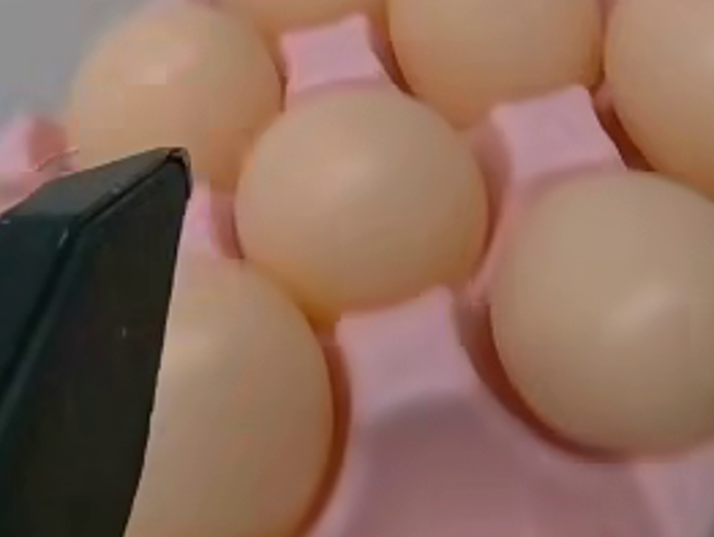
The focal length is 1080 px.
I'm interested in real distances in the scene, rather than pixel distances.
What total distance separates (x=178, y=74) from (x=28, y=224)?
103mm

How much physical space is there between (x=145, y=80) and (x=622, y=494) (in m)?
0.099

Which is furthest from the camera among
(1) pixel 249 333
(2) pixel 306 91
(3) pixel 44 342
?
(2) pixel 306 91

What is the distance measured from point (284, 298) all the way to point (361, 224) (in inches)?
0.59

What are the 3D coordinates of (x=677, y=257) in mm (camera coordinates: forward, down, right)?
(142, -2, 43)

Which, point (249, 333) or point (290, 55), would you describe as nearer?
point (249, 333)

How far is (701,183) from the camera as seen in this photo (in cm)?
16.7

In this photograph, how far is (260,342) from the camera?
5.76 inches

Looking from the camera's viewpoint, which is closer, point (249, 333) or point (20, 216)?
point (20, 216)

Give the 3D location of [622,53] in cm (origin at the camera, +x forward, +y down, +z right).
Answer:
(17.0, -3.5, 4.3)

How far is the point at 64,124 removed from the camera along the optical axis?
0.189m

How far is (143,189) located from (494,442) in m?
0.079

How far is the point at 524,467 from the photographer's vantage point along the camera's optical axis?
0.153 metres

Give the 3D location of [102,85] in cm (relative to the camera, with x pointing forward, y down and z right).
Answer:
(17.9, -3.1, -4.2)

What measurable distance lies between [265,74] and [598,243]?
7.0 cm

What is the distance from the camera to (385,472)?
5.94 inches

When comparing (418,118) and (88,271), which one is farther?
(418,118)

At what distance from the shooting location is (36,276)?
0.075 meters

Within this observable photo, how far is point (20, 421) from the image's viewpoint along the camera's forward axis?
2.67 inches

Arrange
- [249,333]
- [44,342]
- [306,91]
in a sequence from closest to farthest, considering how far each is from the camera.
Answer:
[44,342], [249,333], [306,91]

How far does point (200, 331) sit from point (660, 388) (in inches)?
2.37

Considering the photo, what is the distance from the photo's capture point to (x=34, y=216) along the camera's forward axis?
8.1 centimetres

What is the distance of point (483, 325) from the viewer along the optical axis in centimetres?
15.8
